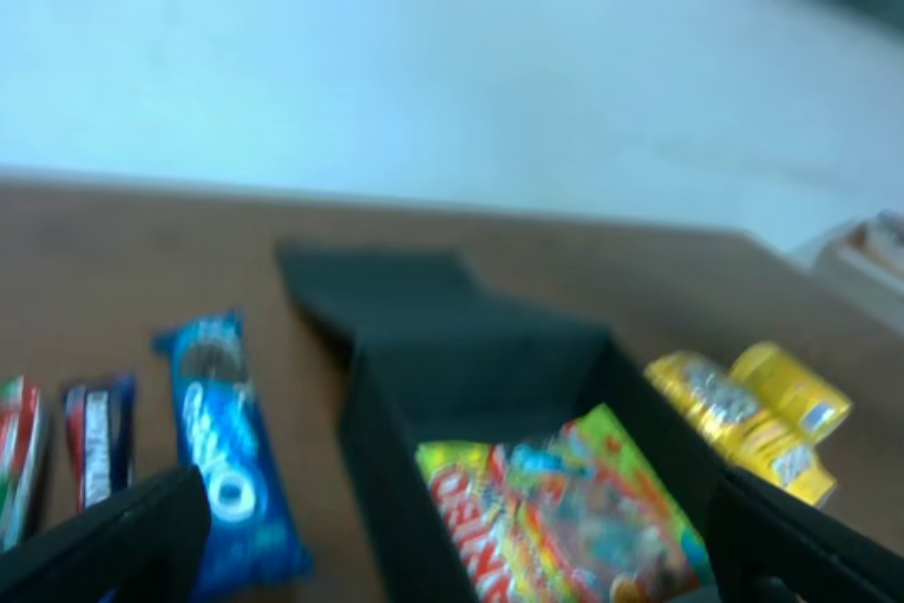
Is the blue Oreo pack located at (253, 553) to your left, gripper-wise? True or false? true
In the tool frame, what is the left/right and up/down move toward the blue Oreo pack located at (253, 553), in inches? left by 3.5 inches, down by 5.4 inches
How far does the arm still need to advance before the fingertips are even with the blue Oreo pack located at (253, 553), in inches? 3.9 inches
